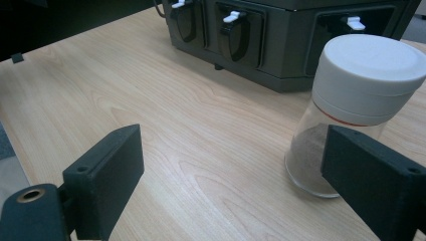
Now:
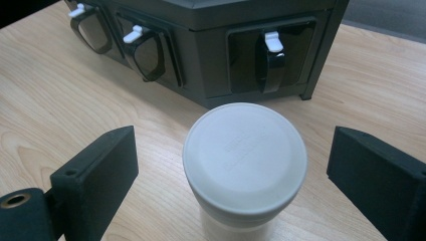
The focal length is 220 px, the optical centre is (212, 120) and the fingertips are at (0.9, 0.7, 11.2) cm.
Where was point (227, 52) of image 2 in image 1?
[311, 32]
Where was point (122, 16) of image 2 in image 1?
[221, 4]
